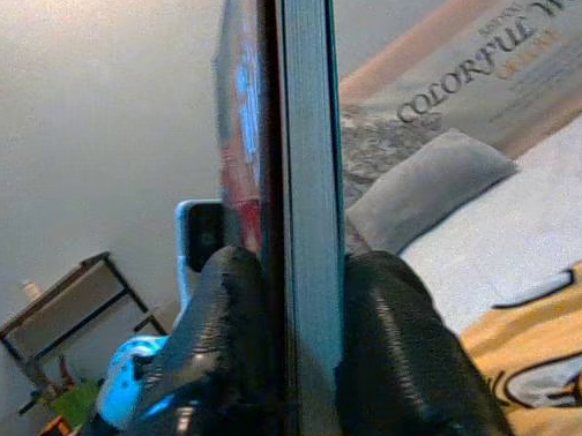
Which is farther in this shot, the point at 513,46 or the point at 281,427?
the point at 513,46

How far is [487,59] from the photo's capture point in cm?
133.9

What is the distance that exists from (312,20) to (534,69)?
142.4cm

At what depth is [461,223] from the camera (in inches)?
45.23

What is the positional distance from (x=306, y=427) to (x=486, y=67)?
4.728 ft

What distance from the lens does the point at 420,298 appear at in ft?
0.25

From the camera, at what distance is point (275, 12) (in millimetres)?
92

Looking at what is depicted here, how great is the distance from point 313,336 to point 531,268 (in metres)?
0.76

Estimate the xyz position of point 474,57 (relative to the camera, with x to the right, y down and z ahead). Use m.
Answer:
(0.503, -0.444, 1.348)

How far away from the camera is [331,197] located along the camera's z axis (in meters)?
0.09

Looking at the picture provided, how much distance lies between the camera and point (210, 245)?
25.5 centimetres

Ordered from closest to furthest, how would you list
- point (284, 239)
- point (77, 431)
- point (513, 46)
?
point (284, 239) → point (77, 431) → point (513, 46)

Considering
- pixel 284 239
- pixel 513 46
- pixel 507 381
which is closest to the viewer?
pixel 284 239

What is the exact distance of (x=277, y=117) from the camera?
0.09 meters

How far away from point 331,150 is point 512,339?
0.55m

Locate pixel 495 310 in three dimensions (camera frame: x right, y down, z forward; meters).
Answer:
(0.257, 0.118, 0.605)

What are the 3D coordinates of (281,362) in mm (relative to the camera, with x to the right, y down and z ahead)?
(-2, 24, 79)

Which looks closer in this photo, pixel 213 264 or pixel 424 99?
pixel 213 264

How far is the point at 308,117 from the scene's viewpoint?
87 mm

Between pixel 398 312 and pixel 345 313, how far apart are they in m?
0.01

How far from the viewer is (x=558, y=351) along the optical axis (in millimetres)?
481
